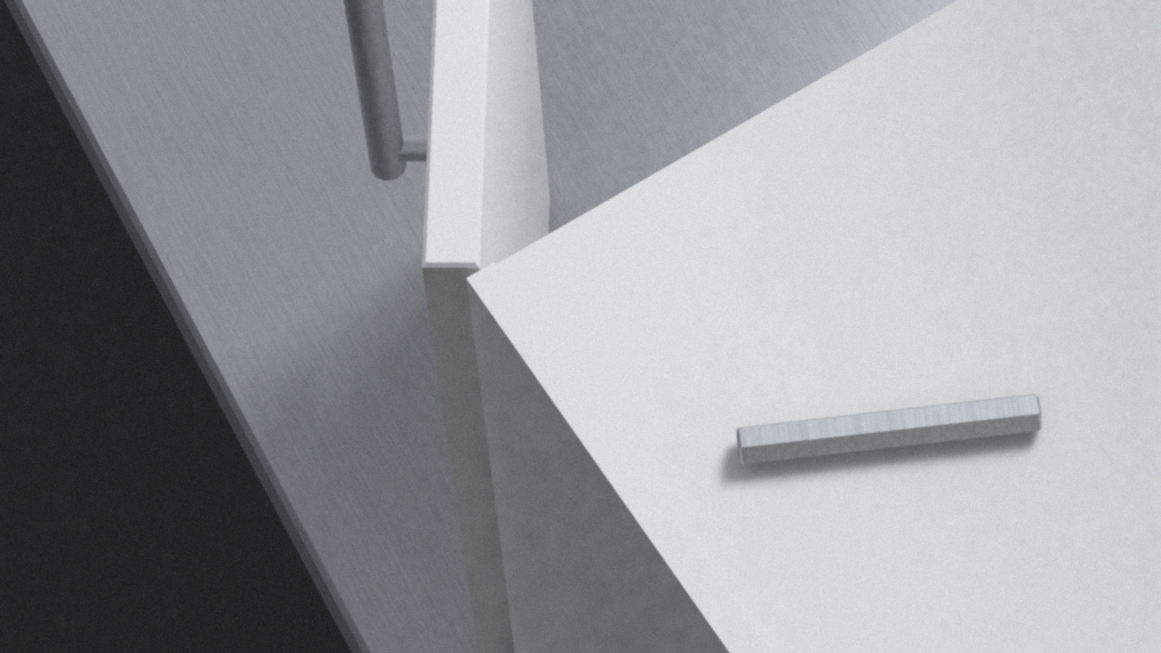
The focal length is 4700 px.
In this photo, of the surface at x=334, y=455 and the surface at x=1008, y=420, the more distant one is the surface at x=334, y=455.
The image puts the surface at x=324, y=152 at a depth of 1.5 meters.
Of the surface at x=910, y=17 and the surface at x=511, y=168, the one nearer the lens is the surface at x=511, y=168.
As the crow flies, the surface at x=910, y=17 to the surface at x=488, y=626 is 0.3 meters.
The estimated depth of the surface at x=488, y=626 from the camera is 1.3 meters.
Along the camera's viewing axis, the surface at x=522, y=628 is 1.3 meters out.
